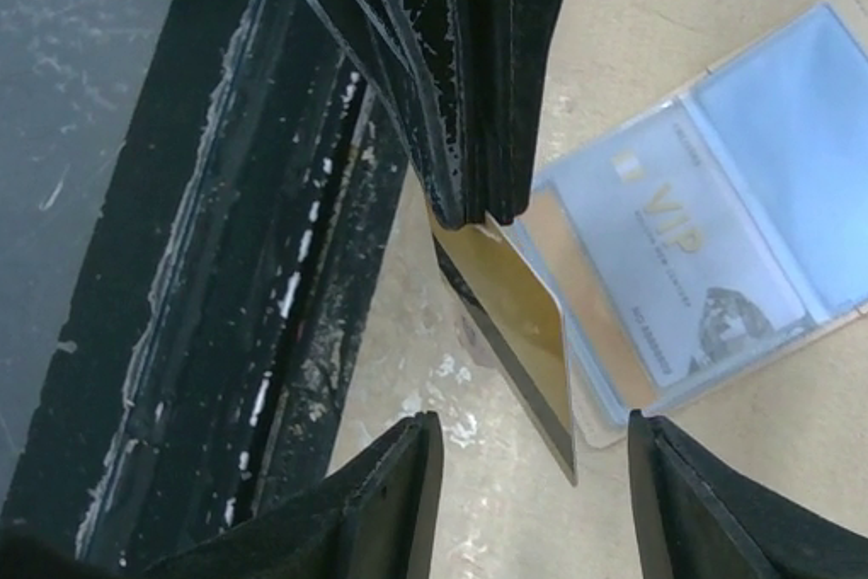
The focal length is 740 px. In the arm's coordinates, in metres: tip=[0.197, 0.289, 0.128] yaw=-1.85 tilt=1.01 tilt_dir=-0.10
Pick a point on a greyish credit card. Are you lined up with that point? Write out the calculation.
Greyish credit card: pixel (688, 269)
Going straight down, the gripper lands at: (627, 466)
Gap right in the image ≈ 0.026 m
Gap up in the image ≈ 0.065 m
Image right, in the arm's axes = (cos(yaw), sin(yaw)) = (cos(-1.85), sin(-1.85)) = (-0.276, -0.961)
Image up, in the arm's axes = (-sin(yaw), cos(yaw)) = (0.961, -0.276)
Move = gap right · image right + gap up · image up = 0.026 · (-0.276, -0.961) + 0.065 · (0.961, -0.276) = (0.055, -0.043) m
Target = tip + move = (0.197, 0.289) + (0.055, -0.043) = (0.252, 0.246) m
Distance to move = √(0.055² + (-0.043)²) = 0.070 m
Lined up (within 0.02 m)? 0.070 ≥ 0.02, so no
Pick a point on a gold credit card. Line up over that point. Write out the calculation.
Gold credit card: pixel (502, 295)
Going straight down, the gripper lands at: (627, 466)
Gap right in the image ≈ -0.005 m
Gap up in the image ≈ 0.034 m
Image right, in the arm's axes = (cos(yaw), sin(yaw)) = (cos(-1.85), sin(-1.85)) = (-0.276, -0.961)
Image up, in the arm's axes = (-sin(yaw), cos(yaw)) = (0.961, -0.276)
Move = gap right · image right + gap up · image up = -0.005 · (-0.276, -0.961) + 0.034 · (0.961, -0.276) = (0.034, -0.005) m
Target = tip + move = (0.197, 0.289) + (0.034, -0.005) = (0.231, 0.284) m
Distance to move = √(0.034² + (-0.005)²) = 0.034 m
Lined up already (within 0.02 m)? 0.034 ≥ 0.02, so no
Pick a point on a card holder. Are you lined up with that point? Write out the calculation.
Card holder: pixel (793, 193)
Going straight down, the gripper lands at: (627, 466)
Gap right in the image ≈ 0.063 m
Gap up in the image ≈ 0.089 m
Image right, in the arm's axes = (cos(yaw), sin(yaw)) = (cos(-1.85), sin(-1.85)) = (-0.276, -0.961)
Image up, in the arm's axes = (-sin(yaw), cos(yaw)) = (0.961, -0.276)
Move = gap right · image right + gap up · image up = 0.063 · (-0.276, -0.961) + 0.089 · (0.961, -0.276) = (0.068, -0.085) m
Target = tip + move = (0.197, 0.289) + (0.068, -0.085) = (0.265, 0.204) m
Distance to move = √(0.068² + (-0.085)²) = 0.109 m
Lined up (within 0.02 m)? 0.109 ≥ 0.02, so no
